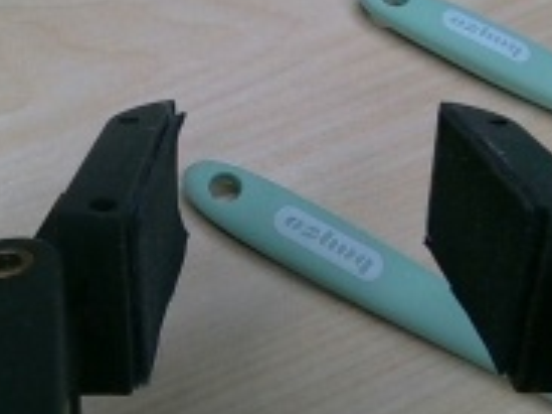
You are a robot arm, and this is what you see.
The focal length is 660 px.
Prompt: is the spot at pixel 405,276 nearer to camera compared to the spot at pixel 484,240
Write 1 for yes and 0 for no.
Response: 0

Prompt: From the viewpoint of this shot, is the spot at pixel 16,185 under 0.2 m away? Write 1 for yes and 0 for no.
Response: 1

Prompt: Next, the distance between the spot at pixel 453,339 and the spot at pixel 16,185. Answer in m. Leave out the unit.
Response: 0.096

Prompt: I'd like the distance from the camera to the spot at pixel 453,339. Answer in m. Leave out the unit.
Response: 0.136

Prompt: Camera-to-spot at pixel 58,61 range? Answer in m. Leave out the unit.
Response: 0.152

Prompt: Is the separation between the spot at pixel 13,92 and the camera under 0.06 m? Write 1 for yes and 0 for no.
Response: 0

